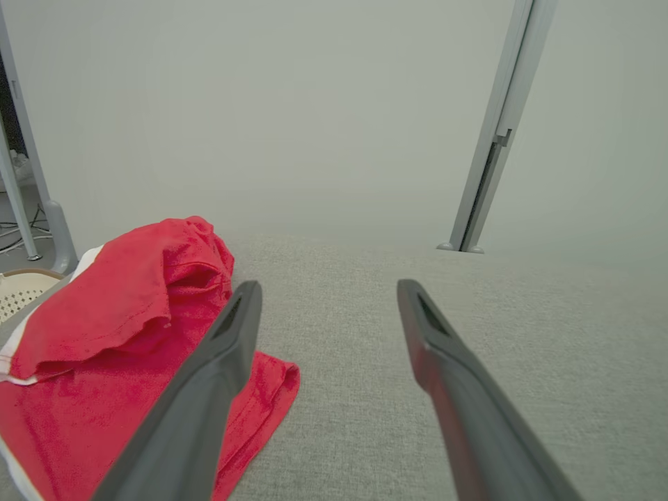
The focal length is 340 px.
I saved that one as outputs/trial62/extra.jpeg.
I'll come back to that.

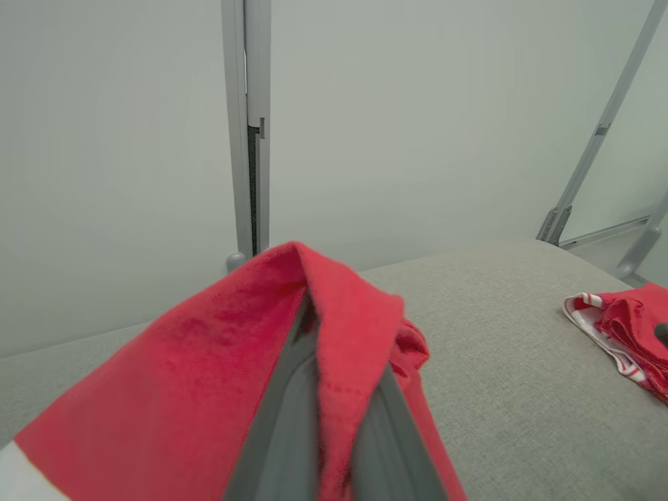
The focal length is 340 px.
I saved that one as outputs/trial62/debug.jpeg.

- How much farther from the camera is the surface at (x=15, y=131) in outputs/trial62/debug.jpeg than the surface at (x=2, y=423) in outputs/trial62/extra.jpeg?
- 26.2 cm
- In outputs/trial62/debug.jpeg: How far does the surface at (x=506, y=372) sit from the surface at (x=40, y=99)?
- ~65.0 cm
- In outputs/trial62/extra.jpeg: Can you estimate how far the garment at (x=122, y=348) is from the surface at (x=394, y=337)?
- ~19.9 cm
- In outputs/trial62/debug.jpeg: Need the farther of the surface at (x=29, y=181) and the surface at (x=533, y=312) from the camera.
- the surface at (x=29, y=181)
